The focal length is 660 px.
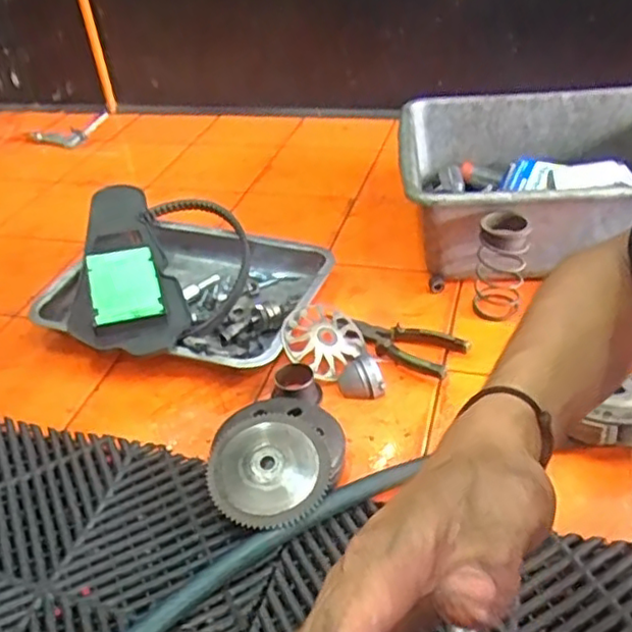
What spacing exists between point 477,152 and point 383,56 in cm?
34.3

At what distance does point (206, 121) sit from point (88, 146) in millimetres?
254

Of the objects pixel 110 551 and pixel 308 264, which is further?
pixel 308 264

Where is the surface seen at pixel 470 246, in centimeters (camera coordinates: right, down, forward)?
(19.2, -8.7, 82.7)

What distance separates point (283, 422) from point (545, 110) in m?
0.654

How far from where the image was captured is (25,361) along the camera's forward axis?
847 millimetres

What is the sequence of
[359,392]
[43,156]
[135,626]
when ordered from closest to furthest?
[135,626] < [359,392] < [43,156]

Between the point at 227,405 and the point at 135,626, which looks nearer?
the point at 135,626

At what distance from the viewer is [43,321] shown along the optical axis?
0.826 metres

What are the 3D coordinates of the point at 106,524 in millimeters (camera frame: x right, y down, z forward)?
(-202, 201, 630)

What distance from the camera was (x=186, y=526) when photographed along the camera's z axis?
2.051 feet

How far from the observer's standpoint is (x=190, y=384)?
77.8cm

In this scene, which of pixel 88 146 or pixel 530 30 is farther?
pixel 88 146

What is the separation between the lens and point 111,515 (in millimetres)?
637

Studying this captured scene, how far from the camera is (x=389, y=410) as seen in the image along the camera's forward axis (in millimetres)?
722

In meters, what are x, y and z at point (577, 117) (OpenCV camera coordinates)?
(0.394, -0.298, 1.008)

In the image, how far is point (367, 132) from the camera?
1279mm

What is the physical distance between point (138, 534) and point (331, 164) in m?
0.770

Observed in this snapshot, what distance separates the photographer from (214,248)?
0.969 metres

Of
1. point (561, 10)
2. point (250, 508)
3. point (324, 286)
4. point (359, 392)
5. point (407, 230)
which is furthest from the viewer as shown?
point (561, 10)

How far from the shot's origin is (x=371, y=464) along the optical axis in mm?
666

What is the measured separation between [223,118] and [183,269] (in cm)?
54.5

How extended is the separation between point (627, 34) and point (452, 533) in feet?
3.911
